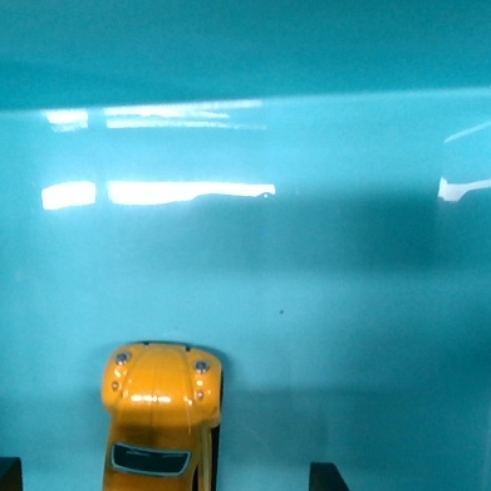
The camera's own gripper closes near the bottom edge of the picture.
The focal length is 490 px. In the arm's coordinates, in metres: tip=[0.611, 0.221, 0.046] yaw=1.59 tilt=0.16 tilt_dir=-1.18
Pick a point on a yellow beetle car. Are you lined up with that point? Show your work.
Yellow beetle car: at (156, 470)
Spot straight below the gripper: (176, 466)
Offset right in the picture ≈ -0.007 m
Offset up in the picture ≈ -0.002 m
Picture right, in the arm's axes = (cos(yaw), sin(yaw)) = (cos(1.59), sin(1.59)) = (-0.019, 1.000)
Picture up, in the arm's axes = (-sin(yaw), cos(yaw)) = (-1.000, -0.019)
Move = offset right * picture right + offset up * picture up = -0.007 * (-0.019, 1.000) + (-0.002) * (-1.000, -0.019) = (0.002, -0.007) m
Goal = tip + move = (0.611, 0.221) + (0.002, -0.007) = (0.613, 0.214) m
Distance to move = sqrt(0.002^2 + (-0.007)^2) = 0.007 m
Lined up (within 0.02 m)? 0.007 < 0.02, so yes
